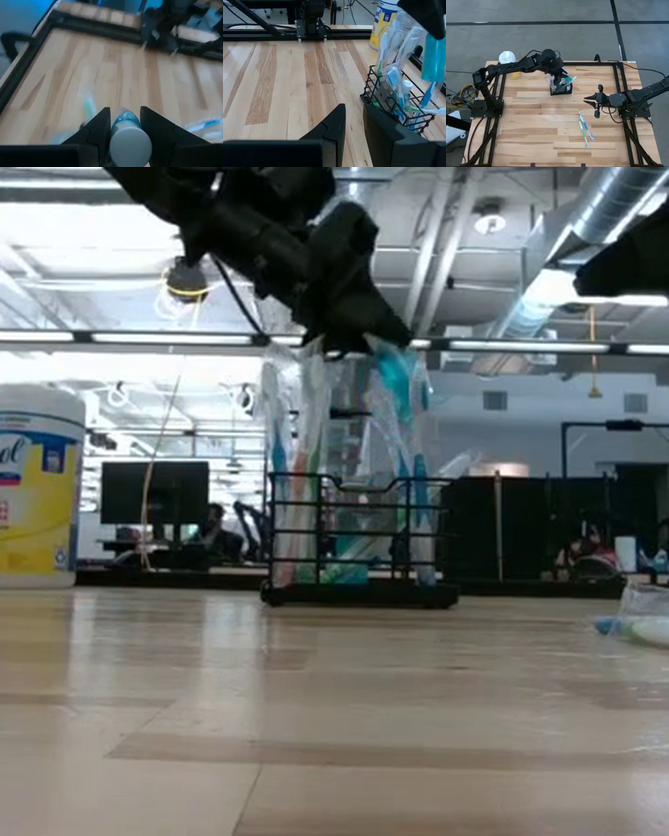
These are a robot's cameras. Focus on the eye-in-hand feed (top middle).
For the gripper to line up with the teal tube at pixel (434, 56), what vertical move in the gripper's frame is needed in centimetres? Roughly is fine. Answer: up by 2
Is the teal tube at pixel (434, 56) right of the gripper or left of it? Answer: right
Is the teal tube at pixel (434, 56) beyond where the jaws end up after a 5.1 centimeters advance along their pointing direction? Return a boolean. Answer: True
